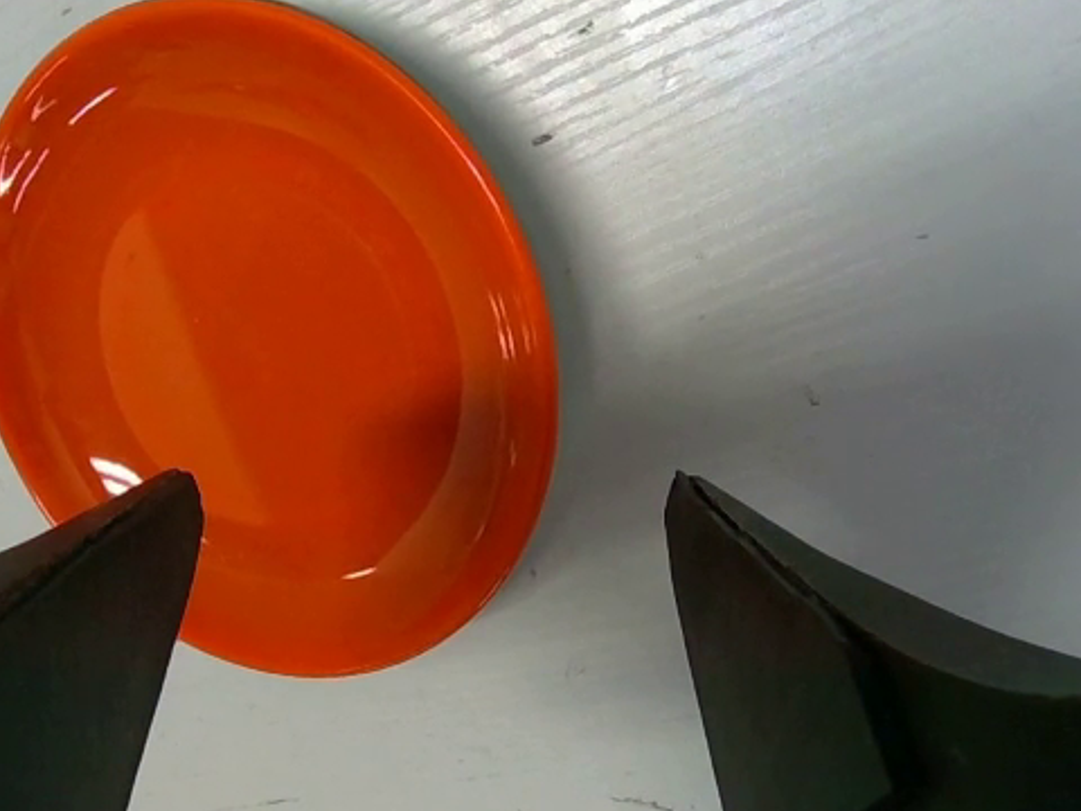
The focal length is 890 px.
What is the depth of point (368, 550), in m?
0.213
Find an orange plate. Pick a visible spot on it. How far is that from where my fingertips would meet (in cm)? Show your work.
Where the fingertips would meet: at (431, 497), depth ~ 14.9 cm
Orange plate: at (251, 271), depth ~ 20.2 cm
Ahead = object depth - fingertip depth = 20.2 - 14.9 = 5.3 cm
Right of the fingertips ~ -4.4 cm
Down from the fingertips ~ -4.6 cm
Distance = sqrt(ahead**2 + right**2 + down**2) = sqrt(5.3**2 + (-4.4)**2 + (-4.6)**2) = 8.3 cm
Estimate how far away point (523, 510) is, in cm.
17.9
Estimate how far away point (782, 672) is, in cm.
9.7
